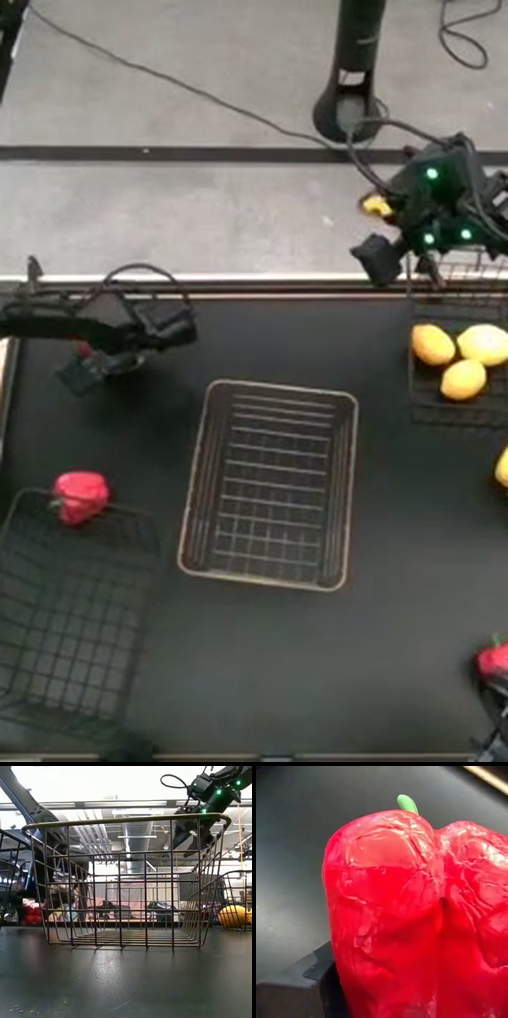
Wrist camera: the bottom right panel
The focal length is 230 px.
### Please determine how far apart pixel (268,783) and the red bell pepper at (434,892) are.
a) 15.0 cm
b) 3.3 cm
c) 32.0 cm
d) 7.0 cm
a

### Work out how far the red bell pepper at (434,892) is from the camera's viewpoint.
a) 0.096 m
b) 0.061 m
b

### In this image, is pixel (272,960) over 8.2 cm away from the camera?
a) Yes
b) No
a

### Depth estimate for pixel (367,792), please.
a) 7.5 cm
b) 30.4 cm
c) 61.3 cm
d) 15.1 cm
d

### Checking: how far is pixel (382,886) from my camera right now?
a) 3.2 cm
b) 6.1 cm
b

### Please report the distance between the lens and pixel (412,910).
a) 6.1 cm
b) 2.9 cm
a

